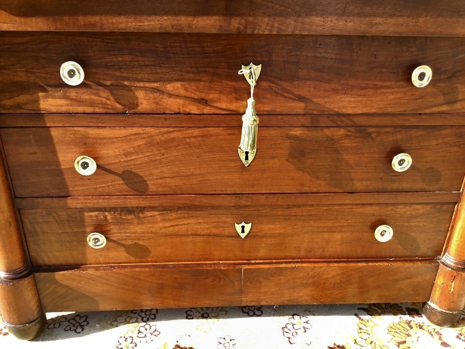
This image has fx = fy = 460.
In this image, the depth of the column base at (28, 329) is roughly 116.7 cm.
The point at (51, 39) appears at a camera distance of 96.0 cm.
From where the picture was taken, the point at (393, 189) is about 113.2 cm away.
